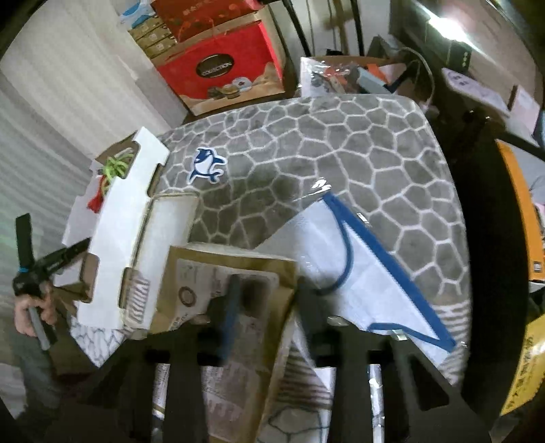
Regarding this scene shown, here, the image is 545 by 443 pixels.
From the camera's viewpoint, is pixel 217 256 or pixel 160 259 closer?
pixel 217 256

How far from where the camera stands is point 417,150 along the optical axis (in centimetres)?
16.1

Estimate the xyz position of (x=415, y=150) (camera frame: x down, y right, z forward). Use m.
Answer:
(-0.075, 0.147, 0.162)

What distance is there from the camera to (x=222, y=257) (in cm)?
12.5

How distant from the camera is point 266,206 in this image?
189 mm

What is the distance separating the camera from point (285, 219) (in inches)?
7.01

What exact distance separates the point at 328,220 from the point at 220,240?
9.8 centimetres

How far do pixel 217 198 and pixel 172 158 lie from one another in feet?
0.398

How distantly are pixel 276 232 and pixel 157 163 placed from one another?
0.195 meters

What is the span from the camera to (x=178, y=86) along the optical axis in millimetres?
501

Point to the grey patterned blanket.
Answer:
(341, 143)

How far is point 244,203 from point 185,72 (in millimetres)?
536

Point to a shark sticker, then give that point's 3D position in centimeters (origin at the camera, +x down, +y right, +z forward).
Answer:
[206,165], at (-7.1, -7.2, 23.5)

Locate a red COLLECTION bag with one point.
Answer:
[225,72]

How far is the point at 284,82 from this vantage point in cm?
52.4

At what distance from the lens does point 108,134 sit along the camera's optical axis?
38.4 cm

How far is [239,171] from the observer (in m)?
0.215

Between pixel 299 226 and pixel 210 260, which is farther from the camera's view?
pixel 299 226

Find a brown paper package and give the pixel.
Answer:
(255, 335)

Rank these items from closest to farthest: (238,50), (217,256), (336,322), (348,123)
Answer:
(336,322) → (217,256) → (348,123) → (238,50)

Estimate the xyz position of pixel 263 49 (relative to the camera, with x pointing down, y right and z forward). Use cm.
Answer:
(-45.4, -1.1, 40.1)
